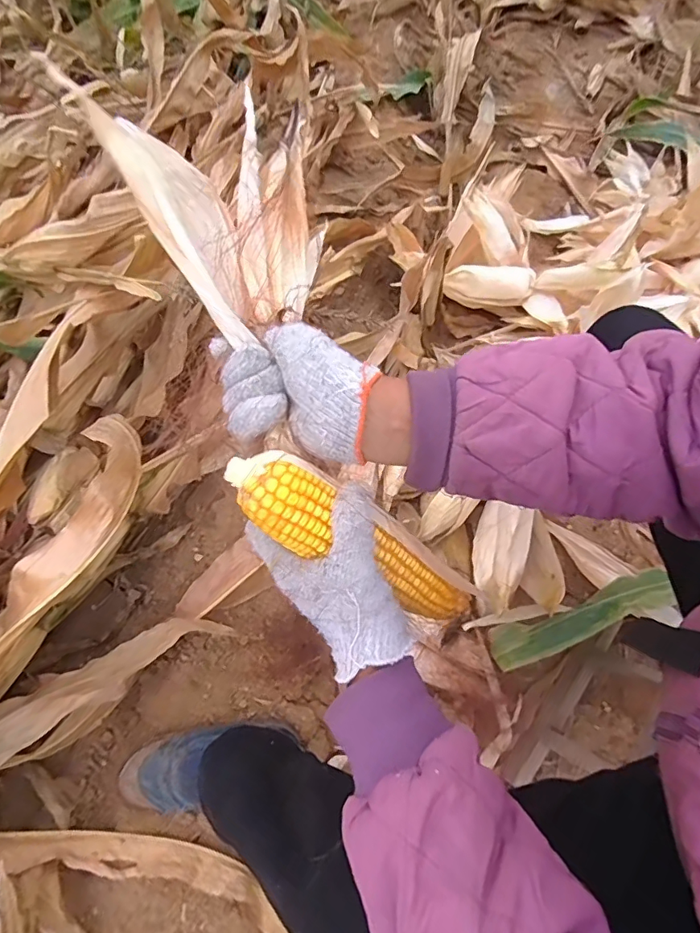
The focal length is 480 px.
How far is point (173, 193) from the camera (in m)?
0.315
